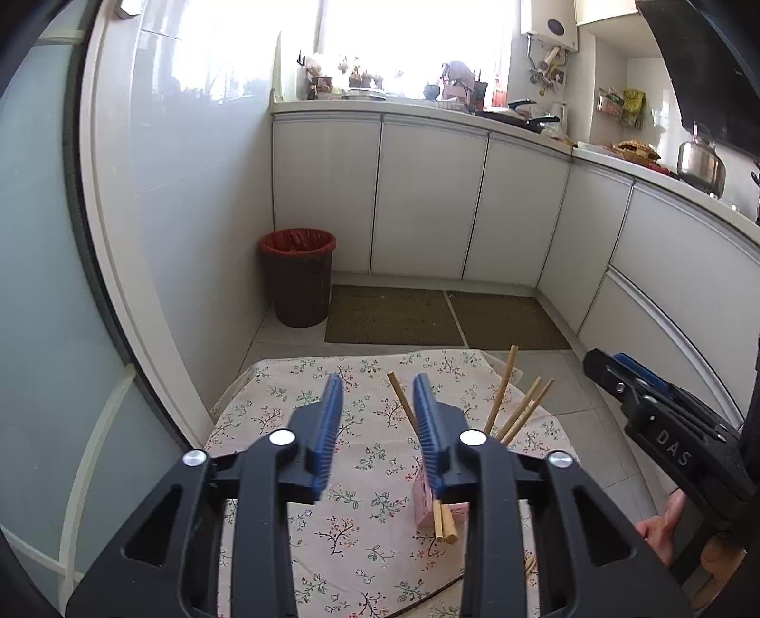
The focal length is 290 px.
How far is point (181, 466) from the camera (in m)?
0.061
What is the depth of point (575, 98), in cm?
104.6
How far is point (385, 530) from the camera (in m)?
0.299
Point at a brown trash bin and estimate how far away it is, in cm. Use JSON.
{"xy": [299, 254], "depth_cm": 85.2}
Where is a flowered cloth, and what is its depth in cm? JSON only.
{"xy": [362, 561], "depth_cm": 26.0}
